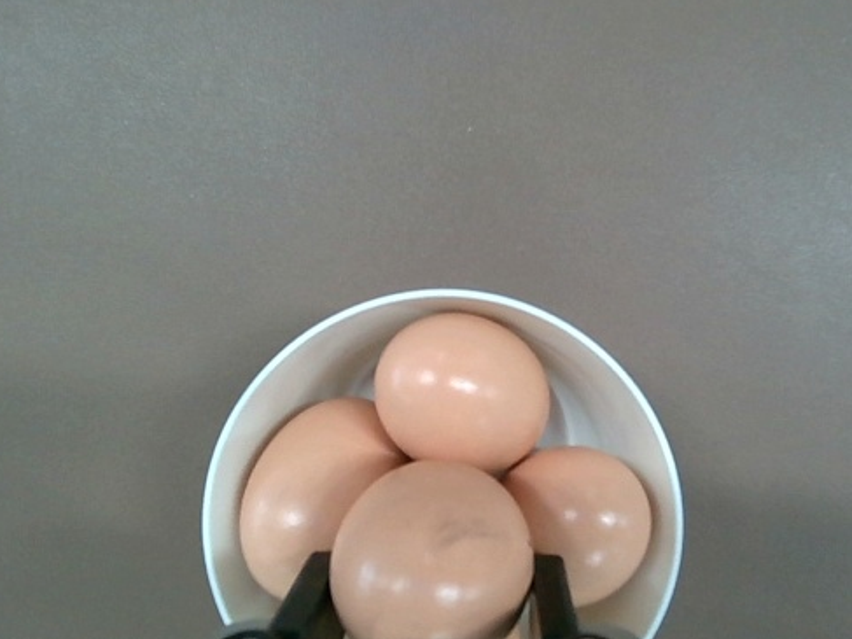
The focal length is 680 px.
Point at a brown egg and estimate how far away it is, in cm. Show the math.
Pixel: (462, 391)
Edge pixels: (377, 374), (549, 406)
Span in the image = sqrt((549 - 377)^2 + (406 - 374)^2) = 175 px
Real span ≈ 4.3 cm
Depth = focal length * real span / span in the image = 680 * 4.3 / 175 = 16.7 cm
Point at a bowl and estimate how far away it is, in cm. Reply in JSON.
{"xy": [602, 412], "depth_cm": 18.5}
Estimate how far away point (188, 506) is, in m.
0.209
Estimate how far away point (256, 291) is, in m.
0.207
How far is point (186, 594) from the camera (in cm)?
21.0
